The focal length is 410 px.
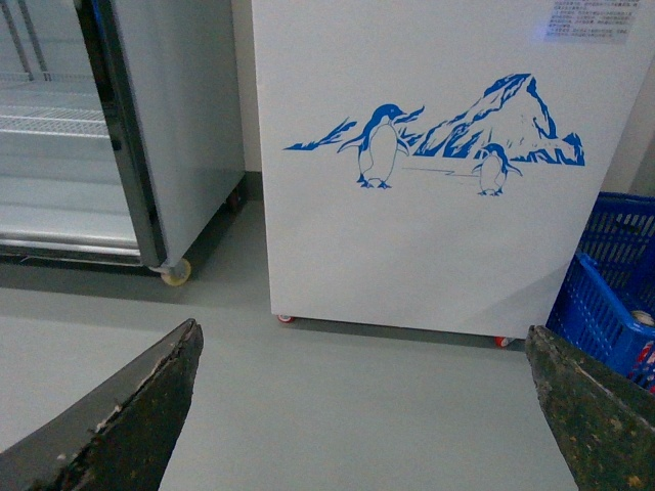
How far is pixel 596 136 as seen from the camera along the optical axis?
1.829 feet

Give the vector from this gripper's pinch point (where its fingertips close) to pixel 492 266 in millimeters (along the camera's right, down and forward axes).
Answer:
(269, 4, 582)

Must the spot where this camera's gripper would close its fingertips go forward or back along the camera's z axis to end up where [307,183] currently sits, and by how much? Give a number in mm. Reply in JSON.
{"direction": "forward", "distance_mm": 551}

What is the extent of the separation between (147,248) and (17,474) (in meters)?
0.780

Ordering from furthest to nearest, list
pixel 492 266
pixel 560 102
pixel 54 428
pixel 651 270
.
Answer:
pixel 651 270 → pixel 492 266 → pixel 560 102 → pixel 54 428

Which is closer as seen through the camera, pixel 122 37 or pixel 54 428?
pixel 54 428

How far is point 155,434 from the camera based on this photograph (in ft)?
0.259

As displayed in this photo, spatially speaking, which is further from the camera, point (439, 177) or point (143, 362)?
point (439, 177)

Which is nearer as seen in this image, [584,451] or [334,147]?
[584,451]

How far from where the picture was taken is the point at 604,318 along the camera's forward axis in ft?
2.090

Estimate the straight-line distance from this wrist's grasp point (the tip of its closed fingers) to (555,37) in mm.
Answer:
577

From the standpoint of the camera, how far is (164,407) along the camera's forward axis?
0.268ft

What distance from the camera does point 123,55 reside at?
24.55 inches

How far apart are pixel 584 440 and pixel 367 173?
0.574 meters

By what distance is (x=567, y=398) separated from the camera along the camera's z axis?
0.275ft

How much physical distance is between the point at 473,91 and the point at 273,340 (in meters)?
0.556

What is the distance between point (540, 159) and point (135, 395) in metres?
0.635

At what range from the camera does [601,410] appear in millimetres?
75

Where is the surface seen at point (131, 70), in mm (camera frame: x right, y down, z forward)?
(-310, -287, 641)

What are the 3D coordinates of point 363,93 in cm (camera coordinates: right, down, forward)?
(5.2, -22.2, 57.4)

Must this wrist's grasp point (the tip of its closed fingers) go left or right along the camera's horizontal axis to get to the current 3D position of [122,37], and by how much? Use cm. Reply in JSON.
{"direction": "left", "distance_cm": 31.8}

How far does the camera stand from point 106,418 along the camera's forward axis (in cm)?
6.6

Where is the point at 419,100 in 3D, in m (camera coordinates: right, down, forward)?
(0.128, -0.210, 0.569)

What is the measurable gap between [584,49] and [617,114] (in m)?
0.098

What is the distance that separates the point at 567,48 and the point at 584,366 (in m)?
0.578

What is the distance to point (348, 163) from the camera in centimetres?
62.8

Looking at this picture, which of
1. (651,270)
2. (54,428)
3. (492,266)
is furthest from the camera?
(651,270)
